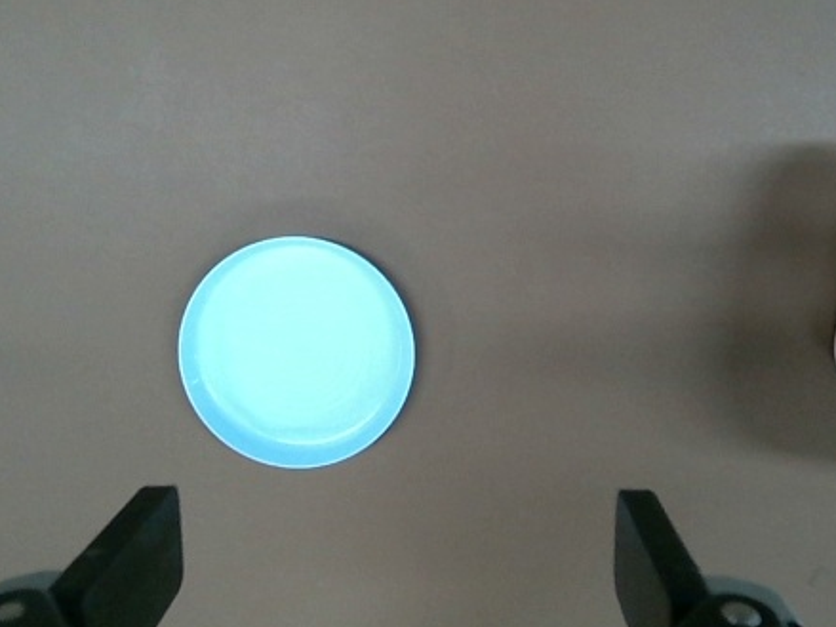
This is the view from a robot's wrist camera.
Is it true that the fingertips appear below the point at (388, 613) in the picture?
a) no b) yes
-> a
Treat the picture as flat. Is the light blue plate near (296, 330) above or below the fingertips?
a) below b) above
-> b
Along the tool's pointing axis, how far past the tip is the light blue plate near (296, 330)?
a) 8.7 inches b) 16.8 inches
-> b
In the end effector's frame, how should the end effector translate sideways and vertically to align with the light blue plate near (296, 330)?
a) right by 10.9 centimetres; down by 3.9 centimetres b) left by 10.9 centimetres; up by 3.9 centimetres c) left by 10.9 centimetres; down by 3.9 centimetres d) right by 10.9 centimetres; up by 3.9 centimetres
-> c
